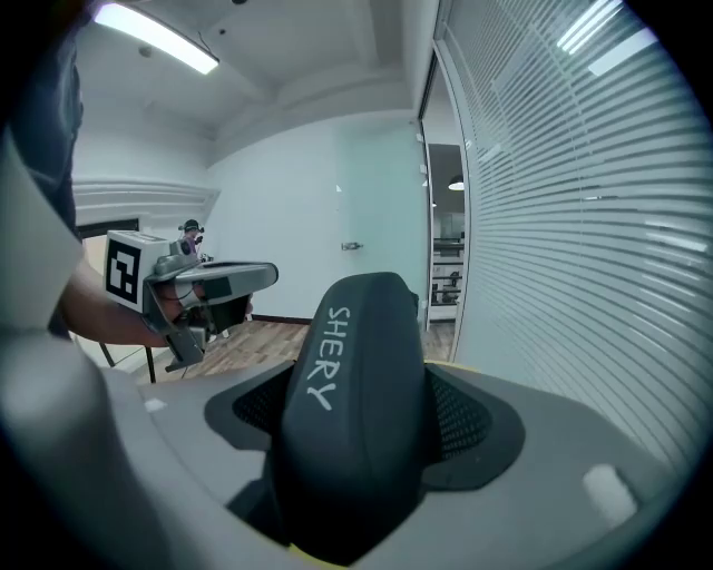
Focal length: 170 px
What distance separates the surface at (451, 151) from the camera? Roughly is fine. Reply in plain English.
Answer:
Approximately 152 centimeters.
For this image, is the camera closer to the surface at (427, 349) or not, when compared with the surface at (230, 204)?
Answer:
yes
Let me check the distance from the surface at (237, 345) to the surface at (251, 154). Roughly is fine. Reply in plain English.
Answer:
approx 251 centimeters
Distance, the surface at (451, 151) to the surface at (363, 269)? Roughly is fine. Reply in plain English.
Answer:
Roughly 176 centimeters.
